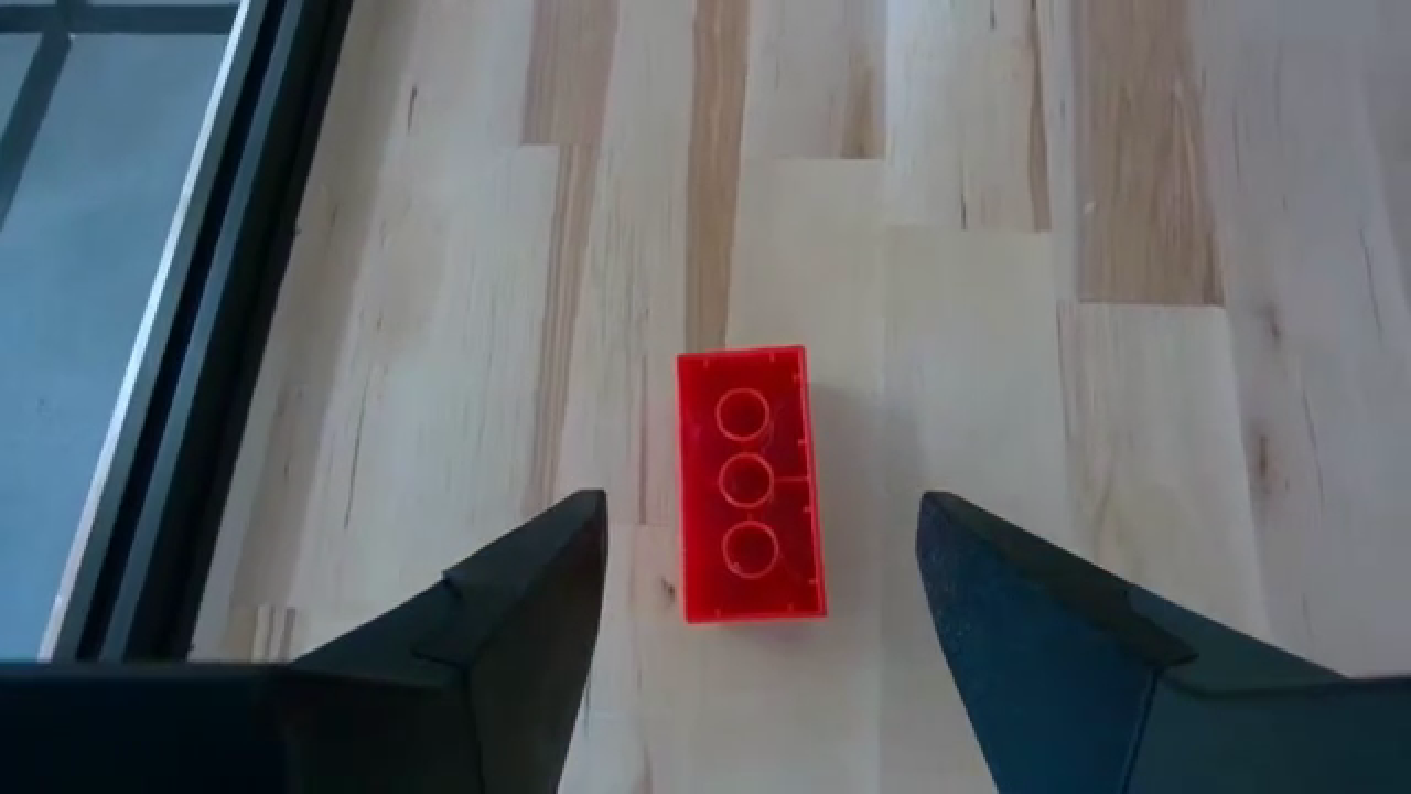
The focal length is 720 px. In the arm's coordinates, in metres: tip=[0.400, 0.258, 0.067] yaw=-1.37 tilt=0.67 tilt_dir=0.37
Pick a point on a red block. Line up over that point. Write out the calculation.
Red block: at (750, 484)
Going straight down, the gripper lands at: (790, 562)
Gap right in the image: about -0.009 m
Gap up in the image: about 0.018 m
Image right, in the arm's axes = (cos(yaw), sin(yaw)) = (cos(-1.37), sin(-1.37)) = (0.199, -0.980)
Image up, in the arm's axes = (-sin(yaw), cos(yaw)) = (0.980, 0.199)
Move = gap right * image right + gap up * image up = -0.009 * (0.199, -0.980) + 0.018 * (0.980, 0.199) = (0.016, 0.012) m
Goal = tip + move = (0.400, 0.258) + (0.016, 0.012) = (0.416, 0.270) m
Length of the move = sqrt(0.016^2 + 0.012^2) = 0.02000 m
Already lined up (within 0.02 m)? 0.02000 >= 0.02, so no
